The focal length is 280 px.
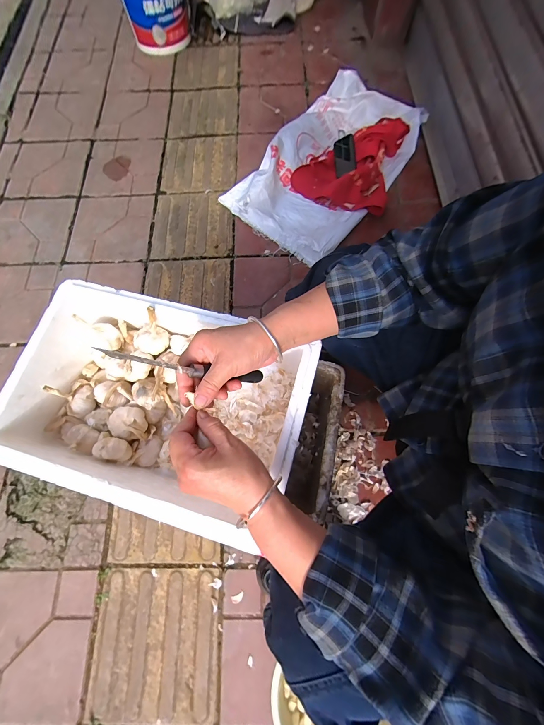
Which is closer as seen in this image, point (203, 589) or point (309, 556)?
point (309, 556)

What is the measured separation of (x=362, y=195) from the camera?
3.363 ft

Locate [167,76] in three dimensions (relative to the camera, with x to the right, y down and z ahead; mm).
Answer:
(-490, -1345, 1299)

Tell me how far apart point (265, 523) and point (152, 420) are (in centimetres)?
33.2

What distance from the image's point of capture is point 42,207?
3.483ft

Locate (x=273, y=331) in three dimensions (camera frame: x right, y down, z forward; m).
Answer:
(0.002, -0.034, 0.299)

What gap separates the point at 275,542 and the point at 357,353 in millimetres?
308

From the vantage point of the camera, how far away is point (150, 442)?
491 mm

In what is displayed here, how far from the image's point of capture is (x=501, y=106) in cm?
76.4

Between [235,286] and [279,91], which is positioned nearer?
[235,286]

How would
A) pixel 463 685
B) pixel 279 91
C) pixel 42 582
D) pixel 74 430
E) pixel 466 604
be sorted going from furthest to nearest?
pixel 279 91, pixel 42 582, pixel 74 430, pixel 466 604, pixel 463 685

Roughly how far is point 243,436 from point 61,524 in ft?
2.042

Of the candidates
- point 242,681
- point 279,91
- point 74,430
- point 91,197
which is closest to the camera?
point 74,430

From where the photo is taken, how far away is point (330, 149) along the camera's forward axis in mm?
1098

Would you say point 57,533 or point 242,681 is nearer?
point 242,681

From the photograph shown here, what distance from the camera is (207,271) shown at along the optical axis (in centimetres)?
95.2

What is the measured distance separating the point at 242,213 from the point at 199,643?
1.242m

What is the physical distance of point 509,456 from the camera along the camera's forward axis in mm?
191

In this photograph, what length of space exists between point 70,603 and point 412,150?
1.859m

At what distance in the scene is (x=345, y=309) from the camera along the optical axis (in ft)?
1.023

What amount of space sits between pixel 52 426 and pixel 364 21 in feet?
7.101

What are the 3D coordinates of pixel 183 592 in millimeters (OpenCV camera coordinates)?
(-219, 568, 681)

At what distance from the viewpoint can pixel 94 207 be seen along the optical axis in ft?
3.474
